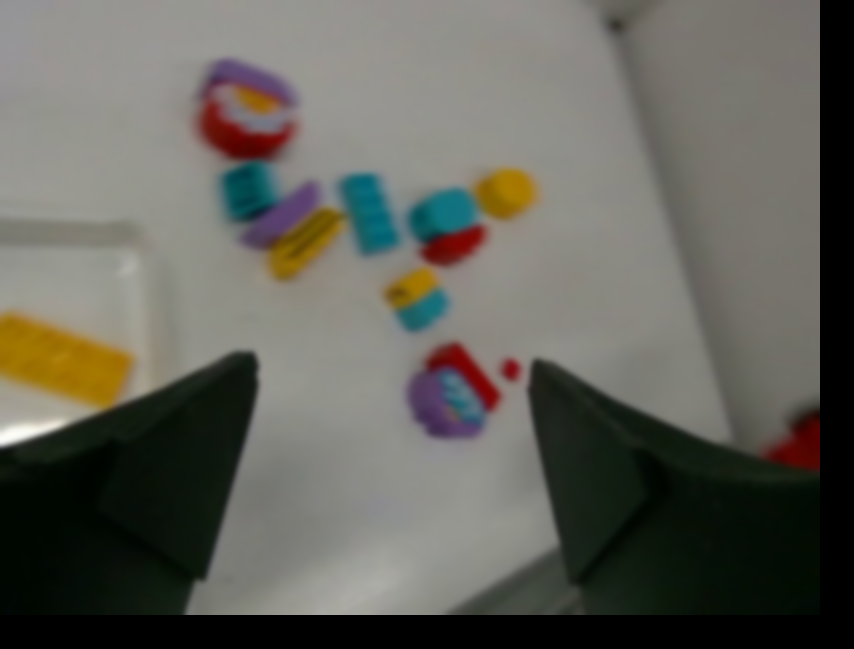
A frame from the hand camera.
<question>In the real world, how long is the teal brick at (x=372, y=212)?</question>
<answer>65mm.</answer>
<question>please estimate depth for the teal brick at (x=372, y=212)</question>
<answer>401mm.</answer>
